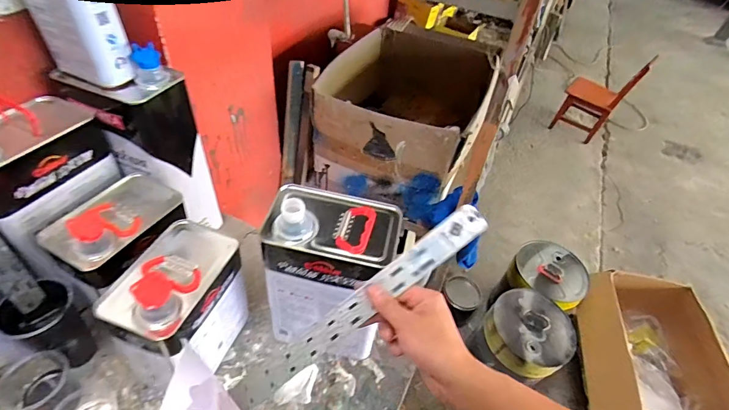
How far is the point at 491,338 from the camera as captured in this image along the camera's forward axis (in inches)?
49.59

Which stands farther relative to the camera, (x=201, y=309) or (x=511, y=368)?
(x=511, y=368)

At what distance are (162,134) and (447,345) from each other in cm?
50.2

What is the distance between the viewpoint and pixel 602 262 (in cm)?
197.6

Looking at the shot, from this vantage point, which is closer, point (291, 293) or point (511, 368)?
point (291, 293)

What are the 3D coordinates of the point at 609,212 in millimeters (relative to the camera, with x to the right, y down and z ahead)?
(1329, 41, 2171)

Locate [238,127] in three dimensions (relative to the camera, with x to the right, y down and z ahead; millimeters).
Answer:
(-270, -167, 855)

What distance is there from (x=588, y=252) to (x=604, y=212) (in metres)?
0.322

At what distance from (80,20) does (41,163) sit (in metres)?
0.191

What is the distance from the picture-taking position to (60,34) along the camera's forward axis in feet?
1.723

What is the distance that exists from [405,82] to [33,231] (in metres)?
1.050

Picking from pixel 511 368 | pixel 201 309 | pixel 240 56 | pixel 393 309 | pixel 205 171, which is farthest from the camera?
pixel 511 368

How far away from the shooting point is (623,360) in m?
1.216

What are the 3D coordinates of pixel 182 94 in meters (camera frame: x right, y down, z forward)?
(-0.276, -0.167, 0.605)

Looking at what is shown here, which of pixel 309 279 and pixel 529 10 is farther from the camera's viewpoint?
pixel 529 10

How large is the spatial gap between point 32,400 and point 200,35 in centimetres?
59.6

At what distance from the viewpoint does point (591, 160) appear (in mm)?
2490

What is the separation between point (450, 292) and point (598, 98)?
174.7cm

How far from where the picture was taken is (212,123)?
77.7cm

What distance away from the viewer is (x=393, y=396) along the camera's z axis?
614 mm

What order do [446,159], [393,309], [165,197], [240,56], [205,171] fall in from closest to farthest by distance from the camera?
1. [393,309]
2. [165,197]
3. [205,171]
4. [240,56]
5. [446,159]

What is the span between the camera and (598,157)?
2.529m

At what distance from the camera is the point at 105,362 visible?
60.6 cm
